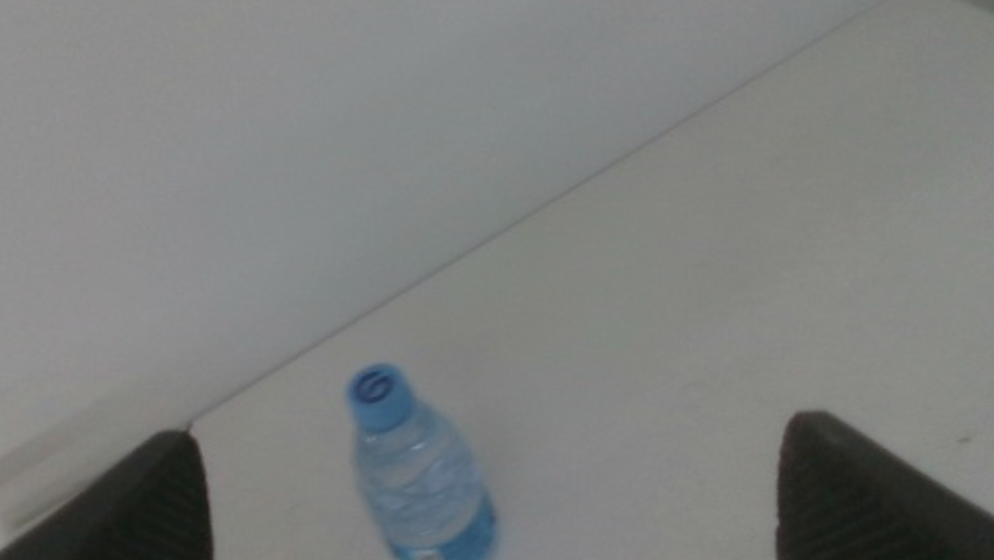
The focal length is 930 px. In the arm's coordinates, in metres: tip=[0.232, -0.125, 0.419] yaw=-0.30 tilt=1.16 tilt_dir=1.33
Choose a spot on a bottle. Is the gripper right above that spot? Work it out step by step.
Bottle: pixel (418, 496)
Going straight down, the gripper lands: below the picture
Error right in the picture ≈ -0.082 m
Error up in the picture ≈ 0.193 m
Picture right, in the arm's axes = (cos(yaw), sin(yaw)) = (cos(-0.30), sin(-0.30)) = (0.955, -0.296)
Picture up, in the arm's axes = (-sin(yaw), cos(yaw)) = (0.296, 0.955)
Move = error right × picture right + error up × picture up = -0.082 × (0.955, -0.296) + 0.193 × (0.296, 0.955) = (-0.021, 0.209) m
New position = tip + move = (0.232, -0.125) + (-0.021, 0.209) = (0.211, 0.084) m
Length of the move = √((-0.021)² + 0.209²) = 0.210 m
Lined up (within 0.02 m)? 0.210 ≥ 0.02, so no
